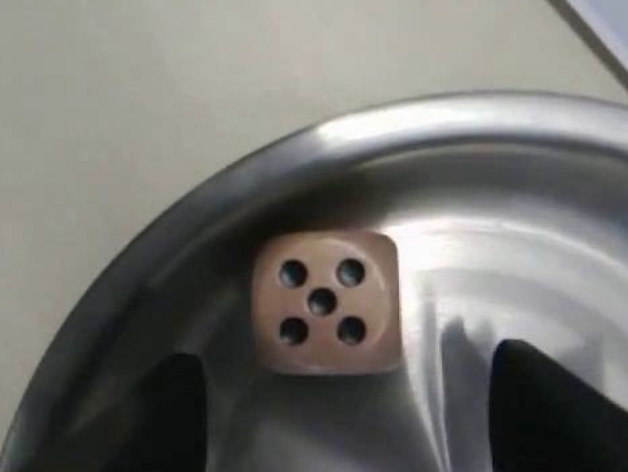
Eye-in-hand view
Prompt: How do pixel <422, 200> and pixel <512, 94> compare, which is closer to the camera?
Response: pixel <512, 94>

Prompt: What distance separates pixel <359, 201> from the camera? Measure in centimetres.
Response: 14.5

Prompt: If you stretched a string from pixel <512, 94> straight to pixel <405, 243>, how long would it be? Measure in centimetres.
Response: 5.1

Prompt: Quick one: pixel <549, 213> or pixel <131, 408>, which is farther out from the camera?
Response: pixel <549, 213>

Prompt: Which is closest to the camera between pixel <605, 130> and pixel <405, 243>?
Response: pixel <605, 130>

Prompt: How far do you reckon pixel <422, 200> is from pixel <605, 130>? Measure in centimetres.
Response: 4.7

